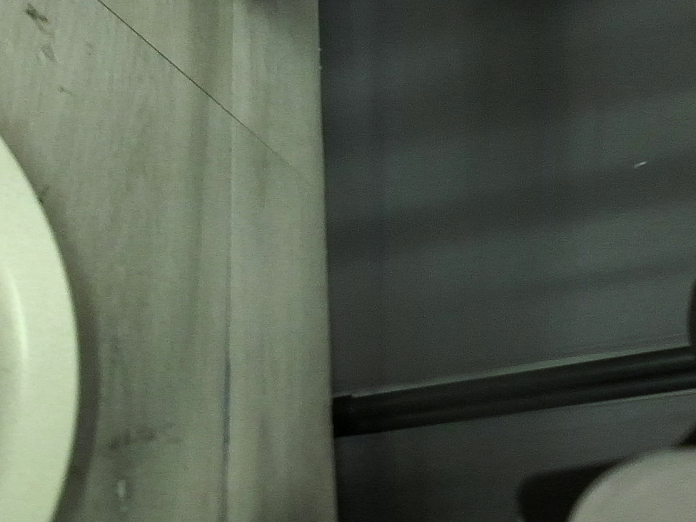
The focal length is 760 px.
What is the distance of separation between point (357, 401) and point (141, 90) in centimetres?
36.4

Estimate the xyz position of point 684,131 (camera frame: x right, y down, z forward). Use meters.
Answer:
(0.301, -0.117, 0.658)

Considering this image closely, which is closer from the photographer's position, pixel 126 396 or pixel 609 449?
pixel 126 396

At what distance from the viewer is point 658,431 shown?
2.020ft

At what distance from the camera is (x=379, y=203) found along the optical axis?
0.760 metres

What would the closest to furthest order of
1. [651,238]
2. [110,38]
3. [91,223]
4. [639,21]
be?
[91,223] → [110,38] → [651,238] → [639,21]

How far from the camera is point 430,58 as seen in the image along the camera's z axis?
0.768m

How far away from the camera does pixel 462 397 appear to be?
691mm

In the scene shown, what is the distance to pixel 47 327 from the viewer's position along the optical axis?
35.4 centimetres

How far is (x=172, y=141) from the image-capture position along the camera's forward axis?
504 millimetres

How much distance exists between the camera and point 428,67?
2.516 ft

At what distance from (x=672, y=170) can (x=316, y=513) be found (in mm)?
418

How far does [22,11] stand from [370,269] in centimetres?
41.0

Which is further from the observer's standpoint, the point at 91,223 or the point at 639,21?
the point at 639,21

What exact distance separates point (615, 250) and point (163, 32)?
0.406 m

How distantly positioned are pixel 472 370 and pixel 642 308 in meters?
0.163

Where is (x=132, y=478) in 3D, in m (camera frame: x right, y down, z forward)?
(-0.108, 0.111, 0.414)

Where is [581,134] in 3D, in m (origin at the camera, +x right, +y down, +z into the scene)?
(0.217, -0.118, 0.694)

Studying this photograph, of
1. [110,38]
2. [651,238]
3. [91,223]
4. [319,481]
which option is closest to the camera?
[91,223]

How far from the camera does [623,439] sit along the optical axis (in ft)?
2.052

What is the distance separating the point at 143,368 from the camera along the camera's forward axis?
1.434 ft

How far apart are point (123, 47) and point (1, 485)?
258 mm

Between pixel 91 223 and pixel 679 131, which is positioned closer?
pixel 91 223
